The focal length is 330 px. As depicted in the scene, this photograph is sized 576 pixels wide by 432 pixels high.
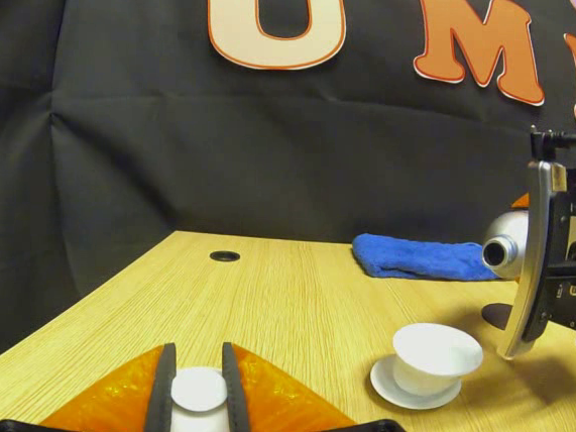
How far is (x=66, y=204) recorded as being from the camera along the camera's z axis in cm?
56.9

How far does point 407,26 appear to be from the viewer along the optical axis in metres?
0.53

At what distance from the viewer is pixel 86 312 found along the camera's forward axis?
29.7 cm

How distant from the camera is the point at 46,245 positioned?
519mm

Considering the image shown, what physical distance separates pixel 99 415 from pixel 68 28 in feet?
2.55

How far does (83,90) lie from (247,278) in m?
0.54

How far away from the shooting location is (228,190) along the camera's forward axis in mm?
665

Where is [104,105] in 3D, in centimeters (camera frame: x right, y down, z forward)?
(-36.2, -26.6, 54.9)

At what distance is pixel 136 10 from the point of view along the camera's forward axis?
19.80 inches

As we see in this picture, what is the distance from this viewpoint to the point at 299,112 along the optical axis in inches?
24.06

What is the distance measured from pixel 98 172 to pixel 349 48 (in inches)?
23.53

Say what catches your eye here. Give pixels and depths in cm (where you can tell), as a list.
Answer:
- bottle [503, 246]
- dark round coaster [496, 313]
- white teacup lid [200, 415]: 9.0 cm
- folded blue cloth [419, 257]: 56.1 cm
- table [273, 302]: 42.1 cm
- open white teacup [437, 354]: 21.9 cm

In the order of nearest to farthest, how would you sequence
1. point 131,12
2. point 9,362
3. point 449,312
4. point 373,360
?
point 9,362 < point 373,360 < point 449,312 < point 131,12

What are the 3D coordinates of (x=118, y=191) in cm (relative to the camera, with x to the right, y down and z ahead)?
(-35.6, -6.1, 61.3)

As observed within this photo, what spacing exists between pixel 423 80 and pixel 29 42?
2.537 ft

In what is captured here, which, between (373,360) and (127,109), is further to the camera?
(127,109)

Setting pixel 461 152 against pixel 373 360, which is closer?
pixel 373 360

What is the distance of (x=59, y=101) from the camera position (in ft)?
1.65
